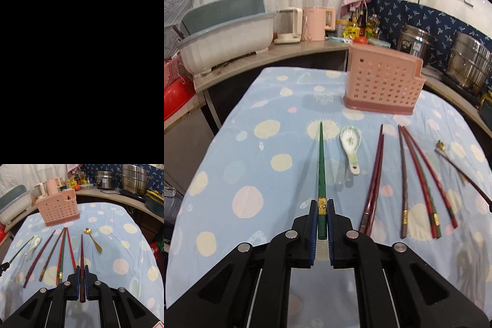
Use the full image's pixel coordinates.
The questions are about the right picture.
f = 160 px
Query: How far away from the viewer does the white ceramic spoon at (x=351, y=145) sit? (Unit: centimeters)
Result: 26.4 cm.
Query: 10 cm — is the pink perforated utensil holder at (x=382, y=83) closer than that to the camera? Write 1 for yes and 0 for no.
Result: 0
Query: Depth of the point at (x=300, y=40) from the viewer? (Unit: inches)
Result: 24.6 in.
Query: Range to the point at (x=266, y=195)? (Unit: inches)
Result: 7.7 in.
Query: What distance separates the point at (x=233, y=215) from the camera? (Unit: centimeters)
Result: 17.0 cm.
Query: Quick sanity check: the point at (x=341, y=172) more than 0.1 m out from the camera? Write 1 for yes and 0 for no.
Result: 1
